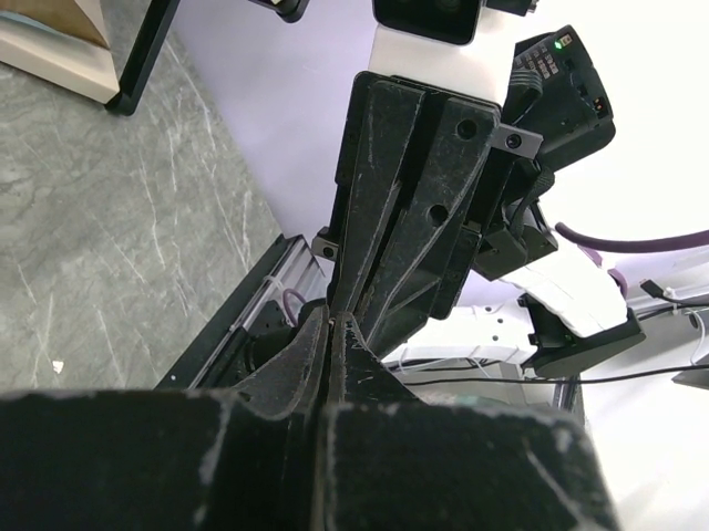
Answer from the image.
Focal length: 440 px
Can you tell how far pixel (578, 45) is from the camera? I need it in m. around 0.213 m
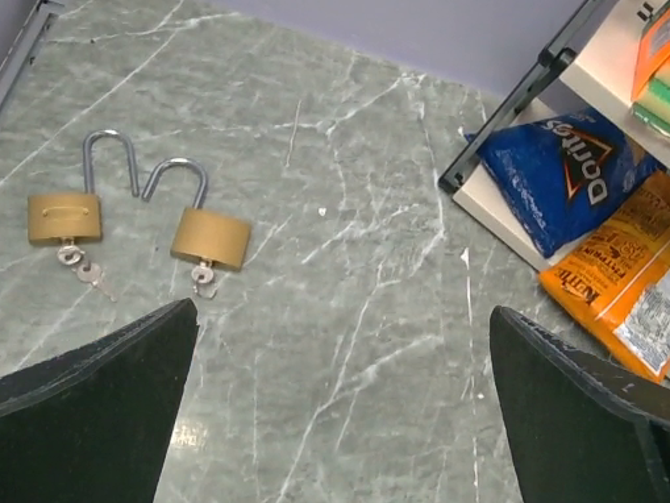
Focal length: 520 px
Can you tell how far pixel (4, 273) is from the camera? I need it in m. around 0.451 m
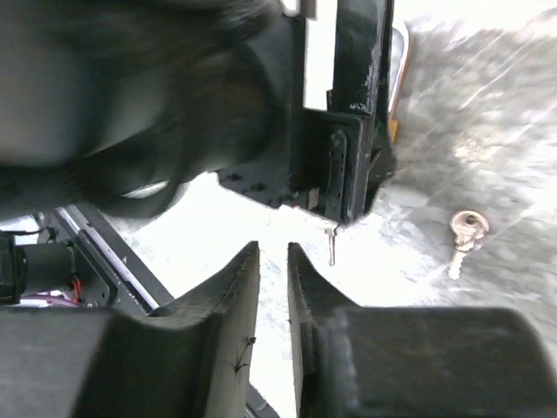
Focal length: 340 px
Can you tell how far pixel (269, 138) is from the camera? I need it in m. around 0.152 m
